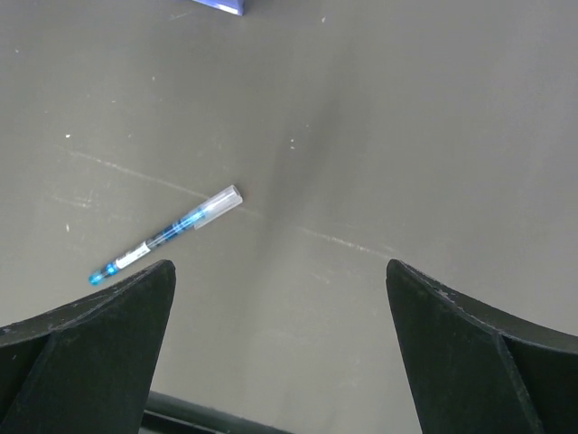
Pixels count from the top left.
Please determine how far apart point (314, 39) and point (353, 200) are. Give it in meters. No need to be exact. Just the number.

0.12

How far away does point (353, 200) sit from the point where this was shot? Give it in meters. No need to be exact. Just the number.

0.27

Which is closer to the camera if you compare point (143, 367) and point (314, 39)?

point (143, 367)

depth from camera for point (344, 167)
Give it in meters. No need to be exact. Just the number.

0.26

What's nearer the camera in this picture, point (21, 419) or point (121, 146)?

point (21, 419)

